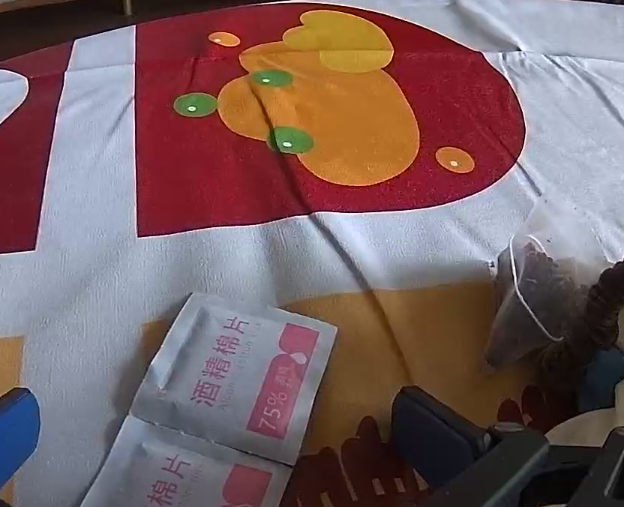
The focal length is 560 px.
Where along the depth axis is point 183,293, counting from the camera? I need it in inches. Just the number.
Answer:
7.2
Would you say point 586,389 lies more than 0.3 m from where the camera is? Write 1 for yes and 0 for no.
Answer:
0
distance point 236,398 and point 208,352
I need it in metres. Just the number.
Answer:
0.018
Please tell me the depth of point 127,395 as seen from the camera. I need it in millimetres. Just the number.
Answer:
154
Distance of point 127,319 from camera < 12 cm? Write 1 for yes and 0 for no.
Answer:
0
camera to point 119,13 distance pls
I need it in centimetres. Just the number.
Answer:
143.8
